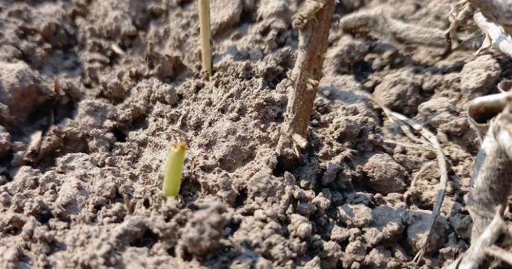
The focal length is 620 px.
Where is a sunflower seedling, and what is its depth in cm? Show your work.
Location: (173, 170)
Edges: (168, 196), (180, 142)
Apparent size = sqrt((180 - 168)^2 + (196 - 142)^2) = 55 px
Real size: about 2.0 cm
Depth = focal length * real size / apparent size = 620 * 2.0 / 55 = 22.5 cm
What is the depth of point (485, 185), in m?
0.219
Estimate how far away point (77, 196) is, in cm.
23.6
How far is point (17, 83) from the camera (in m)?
0.279
